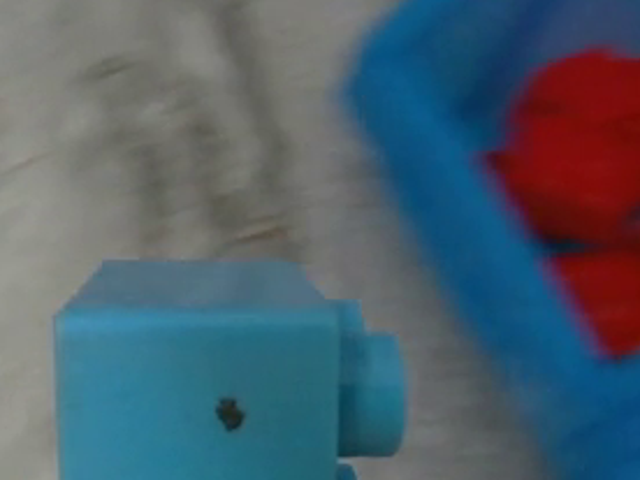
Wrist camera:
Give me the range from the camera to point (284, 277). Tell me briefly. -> Roughly 8.2cm.
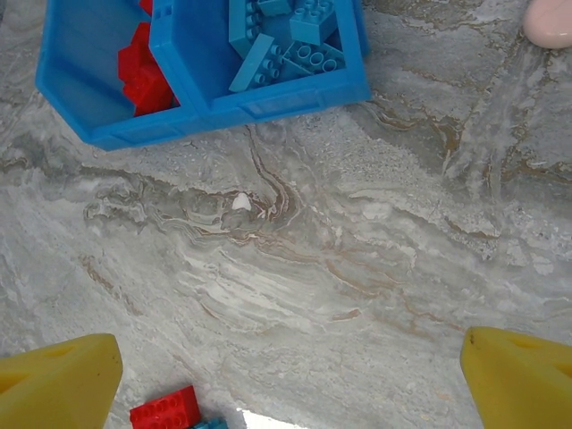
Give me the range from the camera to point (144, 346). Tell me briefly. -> Roughly 36.4cm.
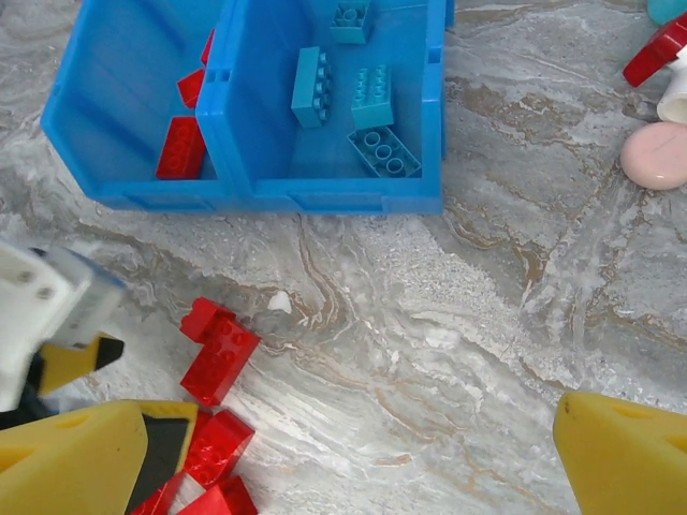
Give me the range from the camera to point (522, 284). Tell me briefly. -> Roughly 30.6cm.
